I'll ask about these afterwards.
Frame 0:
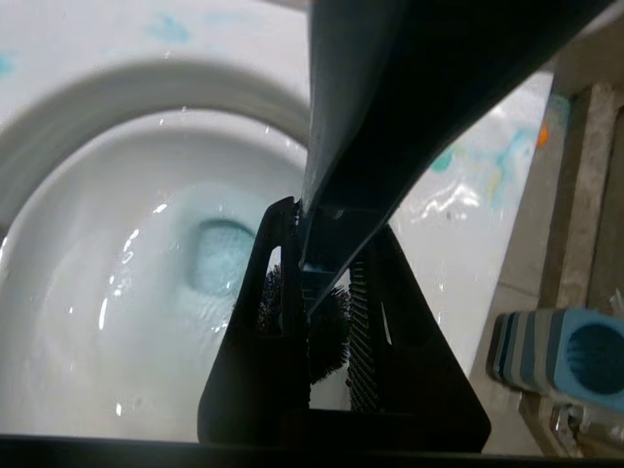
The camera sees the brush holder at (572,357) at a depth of 0.529 m.
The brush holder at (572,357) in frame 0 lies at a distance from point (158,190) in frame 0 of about 0.519 m.
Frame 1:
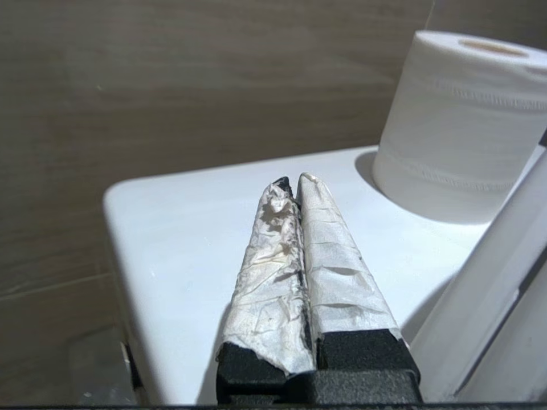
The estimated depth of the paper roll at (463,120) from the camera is 0.211 m.
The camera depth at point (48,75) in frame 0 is 0.261 m.
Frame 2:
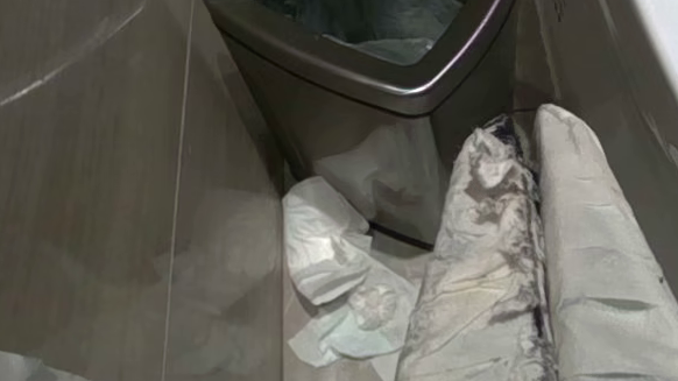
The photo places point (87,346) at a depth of 0.401 m.
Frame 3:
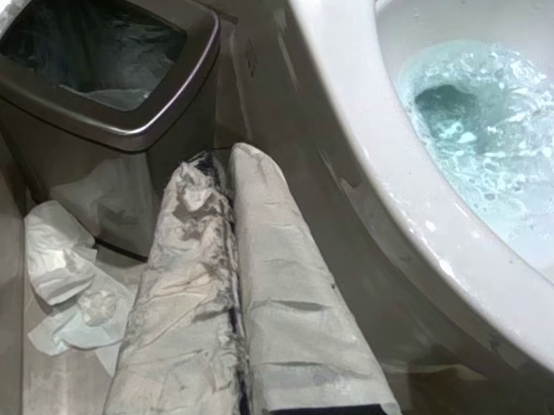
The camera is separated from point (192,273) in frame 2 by 0.556 m.
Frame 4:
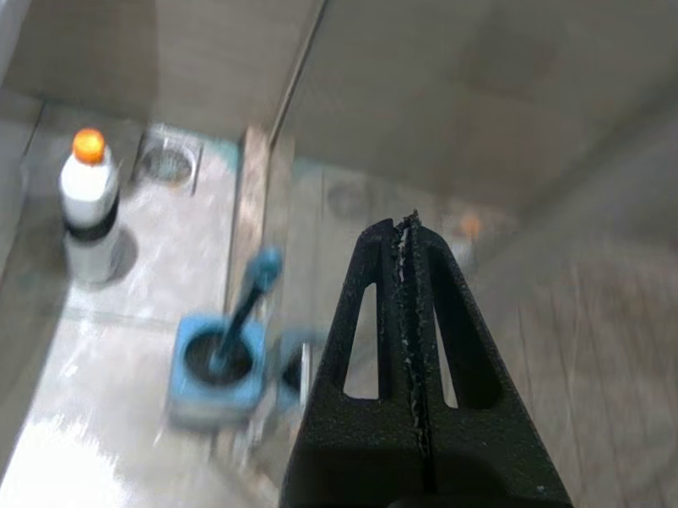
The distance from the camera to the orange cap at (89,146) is 0.586 m.
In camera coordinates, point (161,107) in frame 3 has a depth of 0.555 m.
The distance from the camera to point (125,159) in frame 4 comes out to 0.893 m.
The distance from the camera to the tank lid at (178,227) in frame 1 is 0.194 m.
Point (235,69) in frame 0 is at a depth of 0.280 m.
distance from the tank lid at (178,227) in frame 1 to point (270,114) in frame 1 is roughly 0.201 m
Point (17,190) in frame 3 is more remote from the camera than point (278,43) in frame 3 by 0.279 m.
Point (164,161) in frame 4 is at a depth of 0.919 m.
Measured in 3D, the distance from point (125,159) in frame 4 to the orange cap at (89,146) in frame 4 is 0.320 m.
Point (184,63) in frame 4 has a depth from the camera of 0.837 m.
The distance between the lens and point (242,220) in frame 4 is 0.883 m.
